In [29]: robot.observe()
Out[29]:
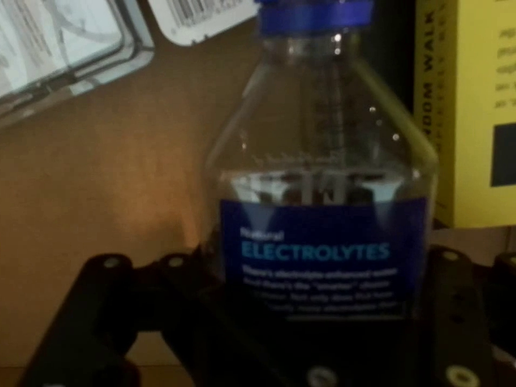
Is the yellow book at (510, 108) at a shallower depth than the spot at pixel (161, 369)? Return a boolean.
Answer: True
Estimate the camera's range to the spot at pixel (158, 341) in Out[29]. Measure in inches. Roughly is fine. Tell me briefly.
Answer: The camera is 5 in from the spot at pixel (158, 341) in Out[29].
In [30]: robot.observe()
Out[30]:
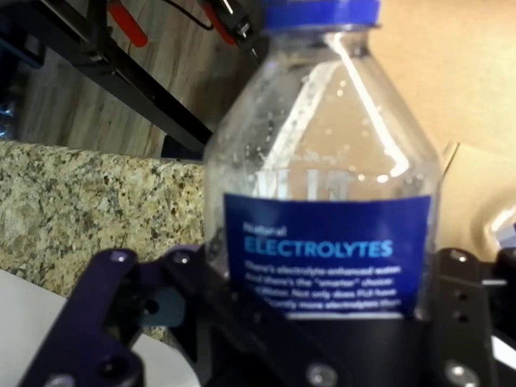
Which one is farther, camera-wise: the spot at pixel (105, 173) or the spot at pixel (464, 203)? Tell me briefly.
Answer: The spot at pixel (105, 173) is the farther one.
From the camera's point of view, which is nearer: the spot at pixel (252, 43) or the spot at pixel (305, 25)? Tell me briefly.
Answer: the spot at pixel (305, 25)
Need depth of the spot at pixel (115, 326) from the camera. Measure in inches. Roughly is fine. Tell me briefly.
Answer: That's 3 in.
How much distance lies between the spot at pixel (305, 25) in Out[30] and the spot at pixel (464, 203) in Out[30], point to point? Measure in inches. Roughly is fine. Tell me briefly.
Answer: My estimate is 8 in.
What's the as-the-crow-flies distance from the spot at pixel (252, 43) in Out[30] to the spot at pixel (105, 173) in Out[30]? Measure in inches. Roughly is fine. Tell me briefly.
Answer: Close to 8 in.
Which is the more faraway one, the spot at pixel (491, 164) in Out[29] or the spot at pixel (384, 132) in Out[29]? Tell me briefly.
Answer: That would be the spot at pixel (491, 164) in Out[29].
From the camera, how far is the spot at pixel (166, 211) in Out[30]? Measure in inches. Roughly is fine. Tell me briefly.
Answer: I'd say 14 in.
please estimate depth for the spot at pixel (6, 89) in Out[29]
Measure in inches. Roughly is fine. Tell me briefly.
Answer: About 5 in from the camera.
